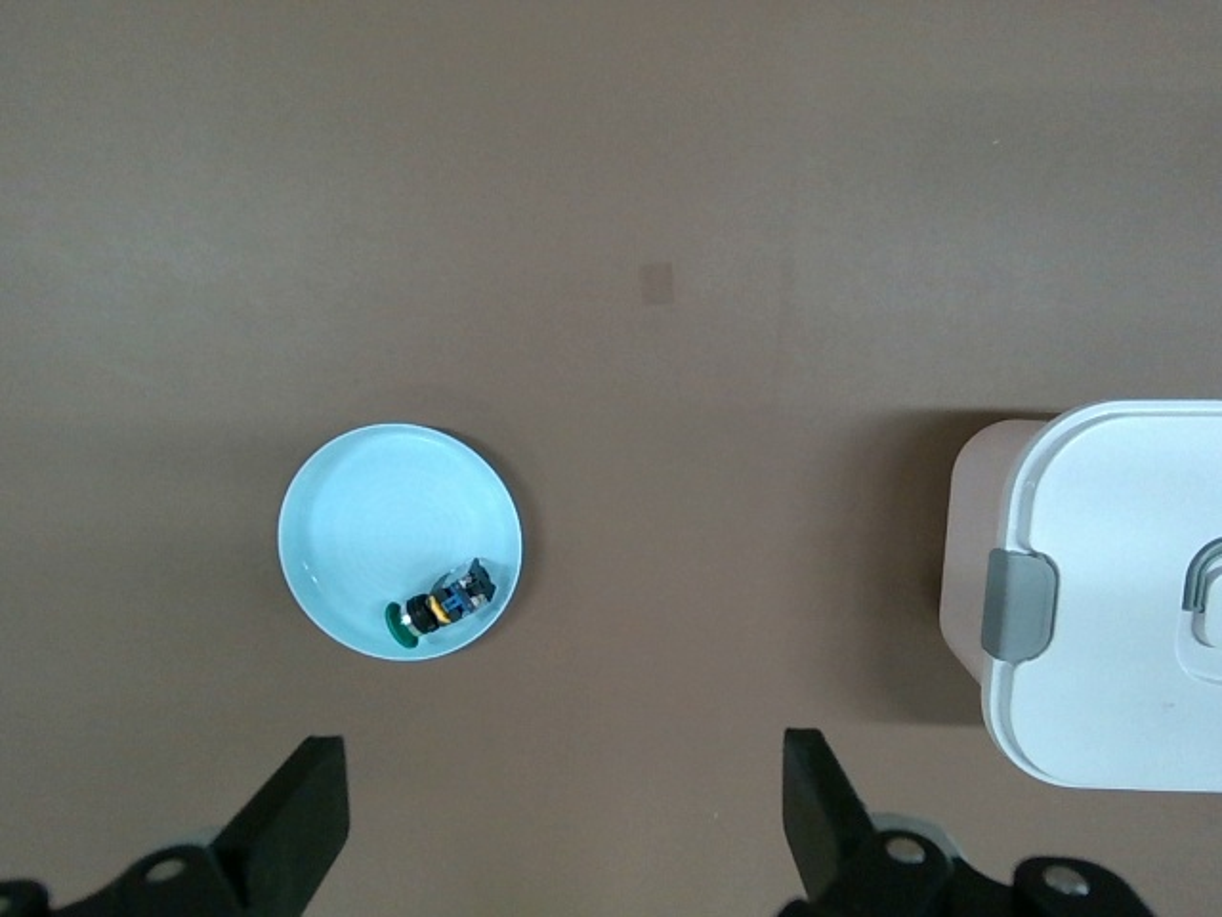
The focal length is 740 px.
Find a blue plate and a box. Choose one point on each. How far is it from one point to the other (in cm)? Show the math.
Blue plate: pixel (365, 516), depth ~ 56.2 cm
Box: pixel (1108, 612), depth ~ 42.8 cm
Offset in the image plane ~ 48.0 cm
Depth offset = 56.2 - 42.8 = 13.4 cm
Straight-line distance = sqrt(offset in the image plane**2 + depth offset**2) = sqrt(48.0**2 + 13.4**2) = 49.8 cm
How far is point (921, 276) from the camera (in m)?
0.539
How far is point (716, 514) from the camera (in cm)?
56.8
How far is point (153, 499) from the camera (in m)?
0.566
